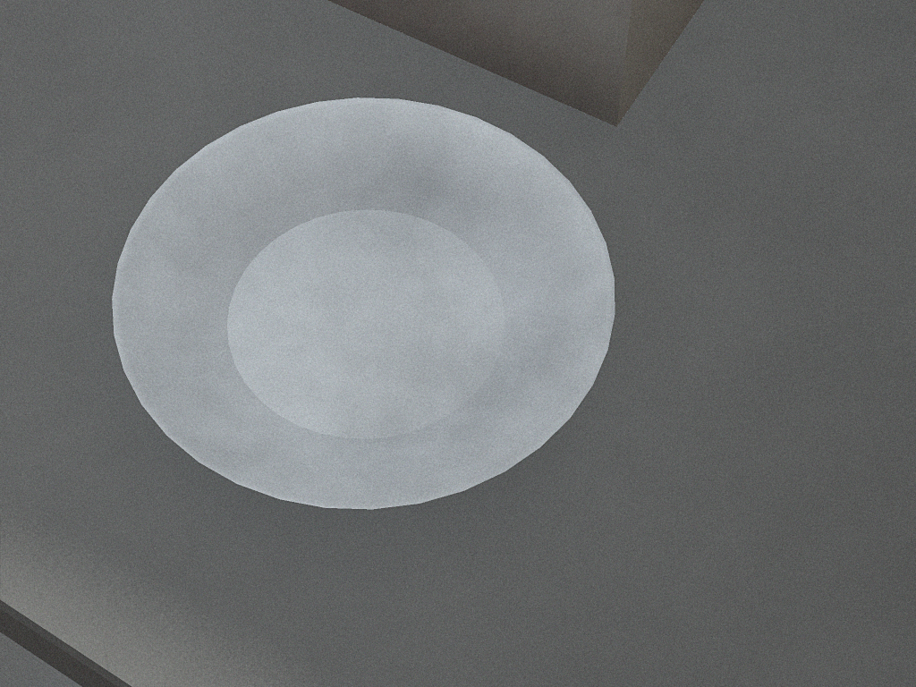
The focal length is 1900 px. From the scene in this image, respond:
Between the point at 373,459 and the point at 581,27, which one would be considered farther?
the point at 581,27

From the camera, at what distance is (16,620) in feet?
2.050

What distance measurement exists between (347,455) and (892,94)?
0.270 metres

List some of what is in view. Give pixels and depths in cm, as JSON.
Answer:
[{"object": "plate", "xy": [363, 303], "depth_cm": 68.8}]

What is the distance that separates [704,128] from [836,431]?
0.142 meters

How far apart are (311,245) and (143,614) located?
0.511ft

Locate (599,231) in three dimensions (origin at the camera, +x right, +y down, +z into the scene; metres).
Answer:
(0.051, -0.040, 0.683)

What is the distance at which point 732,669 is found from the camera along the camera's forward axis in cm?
61.4

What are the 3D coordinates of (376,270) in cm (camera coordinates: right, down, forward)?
(-3.0, -2.7, 69.6)

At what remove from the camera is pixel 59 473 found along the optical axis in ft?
2.140

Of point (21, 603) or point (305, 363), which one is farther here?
point (305, 363)

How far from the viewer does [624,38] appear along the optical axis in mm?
699

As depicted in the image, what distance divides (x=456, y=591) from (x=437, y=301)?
114 mm

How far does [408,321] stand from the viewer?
2.243 feet

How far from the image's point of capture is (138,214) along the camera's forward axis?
2.344 ft

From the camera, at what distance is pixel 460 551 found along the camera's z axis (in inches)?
25.08

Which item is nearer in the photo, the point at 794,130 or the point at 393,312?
the point at 393,312

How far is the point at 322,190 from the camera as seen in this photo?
2.334 feet
